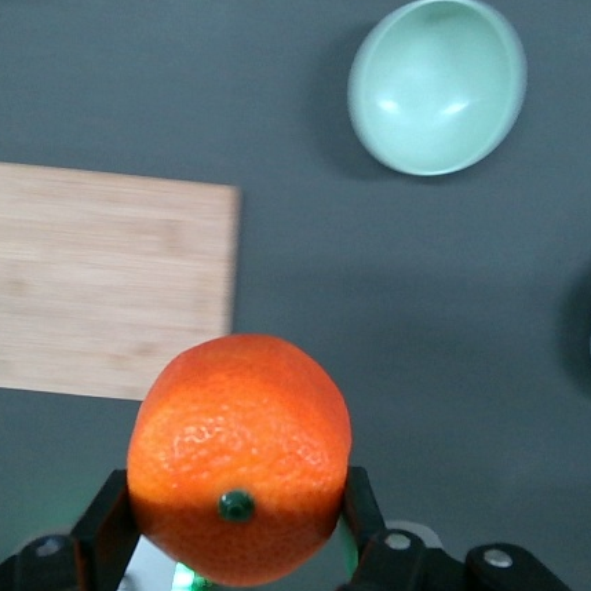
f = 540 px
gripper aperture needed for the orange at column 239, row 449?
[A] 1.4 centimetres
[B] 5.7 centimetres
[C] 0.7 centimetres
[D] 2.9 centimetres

[B]

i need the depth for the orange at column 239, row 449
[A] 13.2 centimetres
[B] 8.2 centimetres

[A]

